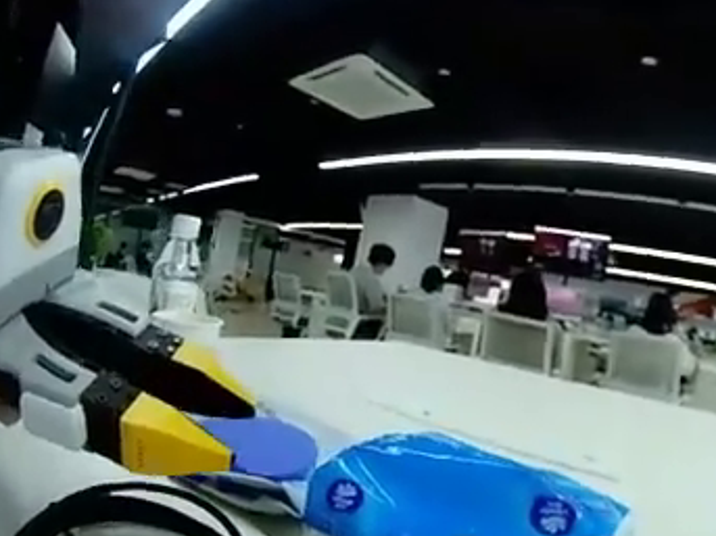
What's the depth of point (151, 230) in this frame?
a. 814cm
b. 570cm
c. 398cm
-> b. 570cm
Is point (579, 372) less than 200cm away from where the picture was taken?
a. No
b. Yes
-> a. No
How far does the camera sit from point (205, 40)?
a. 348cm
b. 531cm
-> a. 348cm
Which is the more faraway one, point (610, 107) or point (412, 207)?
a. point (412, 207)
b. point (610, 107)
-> a. point (412, 207)
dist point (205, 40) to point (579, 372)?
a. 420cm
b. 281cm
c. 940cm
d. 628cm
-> a. 420cm
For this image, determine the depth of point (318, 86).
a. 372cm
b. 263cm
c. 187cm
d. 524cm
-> a. 372cm
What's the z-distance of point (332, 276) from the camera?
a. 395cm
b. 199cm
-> a. 395cm
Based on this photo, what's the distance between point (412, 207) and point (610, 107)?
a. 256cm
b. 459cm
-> a. 256cm
